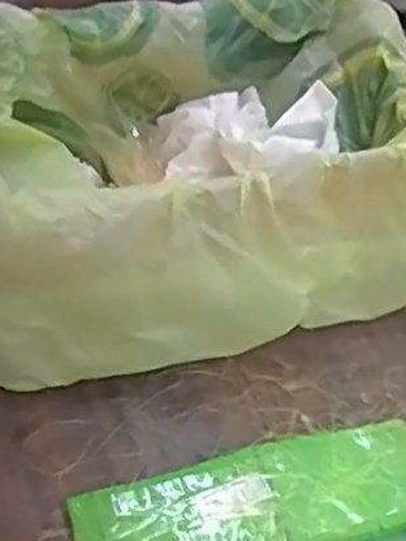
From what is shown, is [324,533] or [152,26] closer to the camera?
[324,533]

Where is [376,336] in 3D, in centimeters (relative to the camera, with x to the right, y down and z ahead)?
(9.9, 3.9, 45.4)

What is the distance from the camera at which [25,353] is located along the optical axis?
1.274ft

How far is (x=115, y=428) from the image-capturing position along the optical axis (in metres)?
0.40

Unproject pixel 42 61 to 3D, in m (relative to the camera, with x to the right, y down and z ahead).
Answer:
(-0.085, -0.107, 0.429)

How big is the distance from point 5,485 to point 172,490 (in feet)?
0.27

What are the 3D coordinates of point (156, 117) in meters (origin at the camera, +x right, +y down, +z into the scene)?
(-0.028, -0.088, 0.482)

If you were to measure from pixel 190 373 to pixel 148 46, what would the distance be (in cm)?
17.6

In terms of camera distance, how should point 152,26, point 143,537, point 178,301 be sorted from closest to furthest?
point 143,537 < point 178,301 < point 152,26

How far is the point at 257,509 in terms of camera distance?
0.36 metres

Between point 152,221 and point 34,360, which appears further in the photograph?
point 34,360

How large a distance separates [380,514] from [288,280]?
0.12 metres

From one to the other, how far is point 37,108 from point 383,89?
18.2cm

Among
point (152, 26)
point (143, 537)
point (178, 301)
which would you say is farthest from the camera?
point (152, 26)

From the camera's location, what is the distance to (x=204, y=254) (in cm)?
37.7

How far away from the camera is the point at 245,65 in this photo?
469 millimetres

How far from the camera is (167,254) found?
369 millimetres

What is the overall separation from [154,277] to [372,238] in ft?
0.40

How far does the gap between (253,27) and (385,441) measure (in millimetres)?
235

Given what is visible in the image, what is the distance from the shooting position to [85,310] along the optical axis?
37.5 cm

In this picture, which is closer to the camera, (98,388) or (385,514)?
(385,514)

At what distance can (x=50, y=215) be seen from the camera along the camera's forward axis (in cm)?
34.6

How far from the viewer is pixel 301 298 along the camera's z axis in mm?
407
